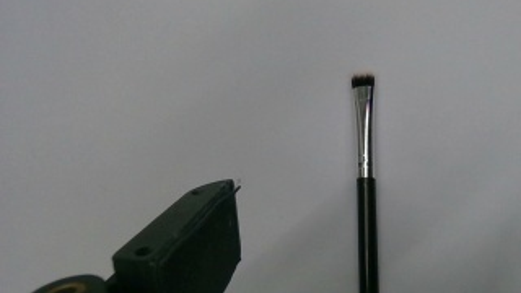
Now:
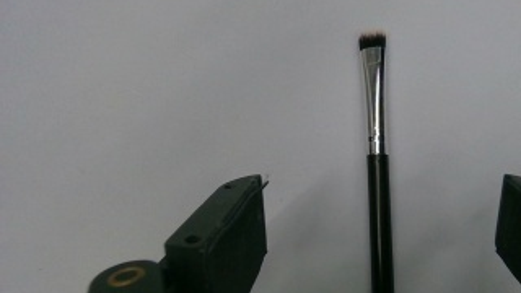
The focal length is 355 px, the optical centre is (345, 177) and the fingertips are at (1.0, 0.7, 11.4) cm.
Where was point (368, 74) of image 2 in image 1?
[359, 108]
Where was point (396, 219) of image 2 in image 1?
[383, 236]
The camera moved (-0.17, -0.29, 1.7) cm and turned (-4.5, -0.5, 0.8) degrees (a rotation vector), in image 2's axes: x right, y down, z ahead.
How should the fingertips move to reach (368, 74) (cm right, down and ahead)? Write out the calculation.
Same point in image 1: (359, 108)
Lens distortion: small
Without the rotation = (359, 108) rotated by (4.5, 0.5, -0.8) degrees = (361, 78)
Parallax in x = 361 - 368 = -7 px, too small to triangulate
Depth by eye ≈ 13.1 cm
Right of the camera = (x - centre x) · depth / focal length = (368 - 345) · 13.1 / 355 = 0.8 cm
Down from the camera = (y - centre y) · depth / focal length = (74 - 177) · 13.1 / 355 = -3.8 cm
From the fingertips = (right, down, depth) - fingertips = (0.8, -3.8, 13.1) - (1.0, 0.7, 11.4) = (-0.2, -4.5, 1.7) cm
Between the fingers? no
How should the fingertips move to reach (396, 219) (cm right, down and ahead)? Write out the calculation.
Same point in image 1: (383, 236)
Lens distortion: small
Without the rotation = (383, 236) rotated by (4.5, 0.5, -0.8) degrees = (386, 207)
Parallax in y = 207 - 219 = -12 px
Pixels from centre = 207 - 177 = 30 px
Depth = (focal length · move down - pixels from centre · move ahead) / parallax = (355 · (-0.29) - 30 · 1.7) / (-12) = (-102.95 - 51) / (-12) = -153.95 / (-12) = 12.8 cm
Right of the camera = (x - centre x) · depth / focal length = (396 - 345) · 12.8 / 355 = 1.8 cm
Down from the camera = (y - centre y) · depth / focal length = (219 - 177) · 12.8 / 355 = 1.5 cm
From the fingertips = (right, down, depth) - fingertips = (1.8, 1.5, 12.8) - (1.0, 0.7, 11.4) = (0.8, 0.8, 1.4) cm
Between the fingers? maybe
